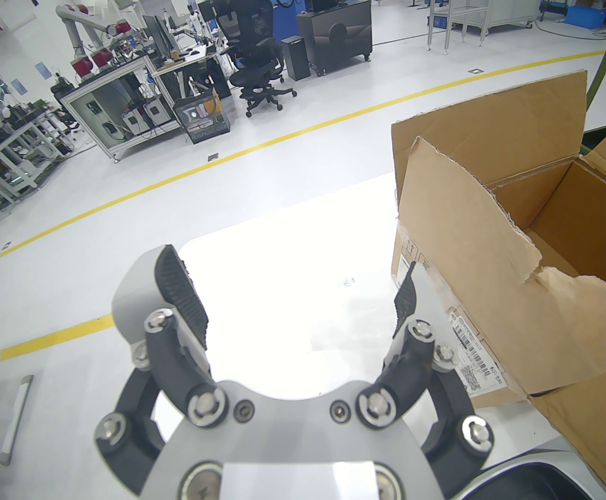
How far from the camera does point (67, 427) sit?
3.256ft

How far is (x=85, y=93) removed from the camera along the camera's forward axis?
236.1 centimetres

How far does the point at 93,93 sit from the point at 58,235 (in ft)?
5.658

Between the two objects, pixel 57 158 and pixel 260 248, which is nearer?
pixel 260 248

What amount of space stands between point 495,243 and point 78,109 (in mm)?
3975

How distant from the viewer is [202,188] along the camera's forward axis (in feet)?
6.564

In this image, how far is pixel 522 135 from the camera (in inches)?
11.23

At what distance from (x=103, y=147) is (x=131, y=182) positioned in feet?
3.103

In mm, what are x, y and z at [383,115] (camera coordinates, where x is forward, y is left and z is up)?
(2052, -815, 1271)

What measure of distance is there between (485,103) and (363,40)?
3765mm

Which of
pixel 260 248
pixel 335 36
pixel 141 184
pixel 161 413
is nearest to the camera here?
pixel 161 413

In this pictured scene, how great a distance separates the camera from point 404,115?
197.5 cm

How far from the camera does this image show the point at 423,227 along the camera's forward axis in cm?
26.2

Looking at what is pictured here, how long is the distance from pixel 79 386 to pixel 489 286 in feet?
5.792

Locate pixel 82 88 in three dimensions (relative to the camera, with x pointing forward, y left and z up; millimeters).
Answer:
(2317, 2416, 1863)

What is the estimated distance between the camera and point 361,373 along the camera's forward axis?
35.7 centimetres

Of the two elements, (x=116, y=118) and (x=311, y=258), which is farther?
(x=116, y=118)

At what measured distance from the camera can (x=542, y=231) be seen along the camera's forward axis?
0.371 m

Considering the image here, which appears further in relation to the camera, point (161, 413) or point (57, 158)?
point (57, 158)

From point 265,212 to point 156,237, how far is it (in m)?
0.893

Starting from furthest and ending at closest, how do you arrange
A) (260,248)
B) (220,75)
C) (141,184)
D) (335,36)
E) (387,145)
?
(220,75)
(335,36)
(141,184)
(387,145)
(260,248)

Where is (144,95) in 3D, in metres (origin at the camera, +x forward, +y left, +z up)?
(2.951, 2.086, 2.158)

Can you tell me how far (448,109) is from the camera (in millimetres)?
258
